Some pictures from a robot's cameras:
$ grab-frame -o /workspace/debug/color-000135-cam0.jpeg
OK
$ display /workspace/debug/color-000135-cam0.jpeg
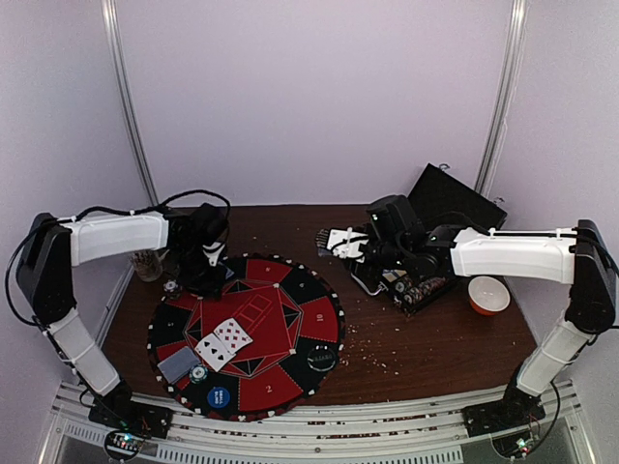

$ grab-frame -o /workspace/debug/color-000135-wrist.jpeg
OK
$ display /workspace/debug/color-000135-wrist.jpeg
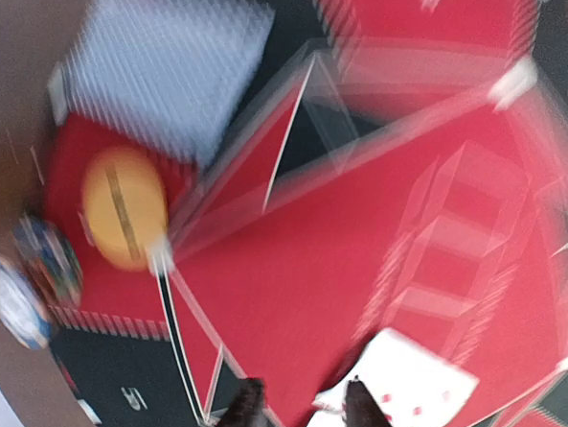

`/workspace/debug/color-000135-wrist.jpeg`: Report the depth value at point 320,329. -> 15.9 cm.
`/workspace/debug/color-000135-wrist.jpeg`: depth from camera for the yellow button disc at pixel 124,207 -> 15.1 cm.
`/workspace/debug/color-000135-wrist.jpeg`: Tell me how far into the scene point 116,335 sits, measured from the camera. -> 16.7 cm.
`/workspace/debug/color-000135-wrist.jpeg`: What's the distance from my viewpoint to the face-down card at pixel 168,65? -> 13.7 cm.
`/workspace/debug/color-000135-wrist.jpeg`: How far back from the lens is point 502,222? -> 14.5 cm.
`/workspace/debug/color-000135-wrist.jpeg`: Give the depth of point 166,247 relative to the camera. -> 15.6 cm.
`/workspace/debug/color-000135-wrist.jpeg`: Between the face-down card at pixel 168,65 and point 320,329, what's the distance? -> 15.2 cm.
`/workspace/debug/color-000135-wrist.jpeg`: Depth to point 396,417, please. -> 16.3 cm.
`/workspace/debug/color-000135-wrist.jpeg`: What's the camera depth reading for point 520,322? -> 15.3 cm.
